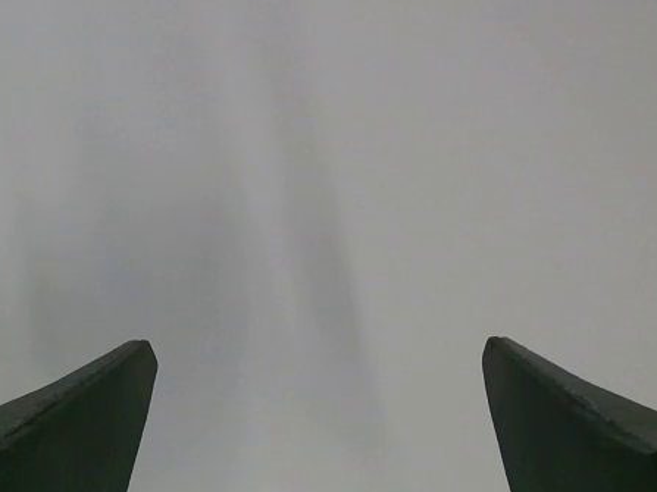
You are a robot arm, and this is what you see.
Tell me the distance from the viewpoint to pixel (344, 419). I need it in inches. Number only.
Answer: 10.9
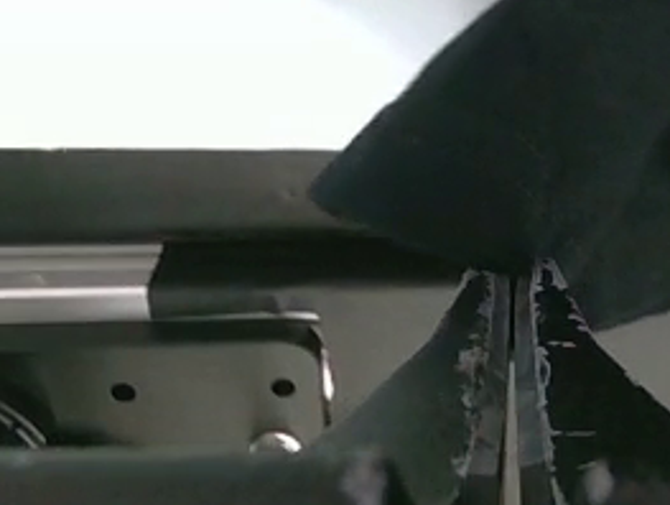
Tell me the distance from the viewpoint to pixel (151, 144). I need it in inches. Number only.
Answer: 9.6
